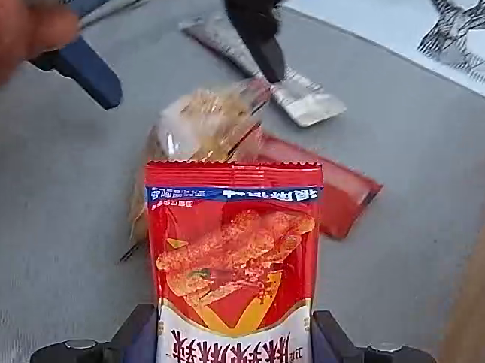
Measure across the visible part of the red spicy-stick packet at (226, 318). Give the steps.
Physical span ≈ 3.4 cm
Opposite edges: (158, 319), (311, 317)
Span in pixels = √((311 − 158)² + (319 − 317)²) = 153 px
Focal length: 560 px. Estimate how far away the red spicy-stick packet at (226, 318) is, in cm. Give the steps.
Distance from the camera = focal length × physical span / span in pixels = 560 × 3.4 / 153 = 12.4 cm
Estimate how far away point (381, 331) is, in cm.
25.4
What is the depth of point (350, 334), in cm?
24.9
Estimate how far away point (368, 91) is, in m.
0.422
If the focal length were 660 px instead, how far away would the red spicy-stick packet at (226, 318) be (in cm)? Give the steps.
Distance from the camera = focal length × physical span / span in pixels = 660 × 3.4 / 153 = 14.7 cm
